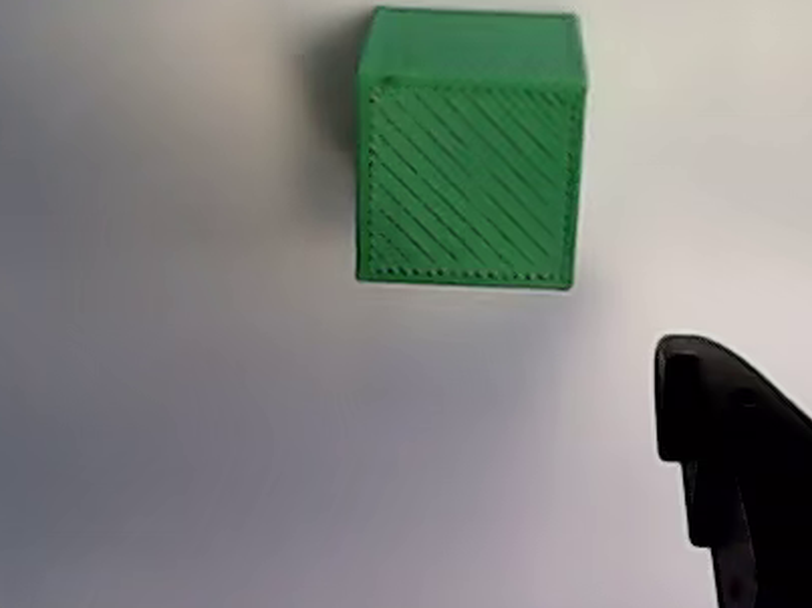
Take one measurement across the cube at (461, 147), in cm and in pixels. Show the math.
True size ≈ 2.0 cm
Edges: (358, 144), (582, 152)
Apparent size = √((582 − 358)² + (152 − 144)²) = 224 px
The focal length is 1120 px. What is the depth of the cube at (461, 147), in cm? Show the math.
Distance = focal length × true size ÷ apparent size = 1120 × 2.0 ÷ 224 = 10.0 cm
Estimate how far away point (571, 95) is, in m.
0.099
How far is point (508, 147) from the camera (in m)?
0.101
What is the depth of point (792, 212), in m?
0.128
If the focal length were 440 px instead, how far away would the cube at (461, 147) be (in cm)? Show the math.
Distance = focal length × true size ÷ apparent size = 440 × 2.0 ÷ 224 = 3.9 cm
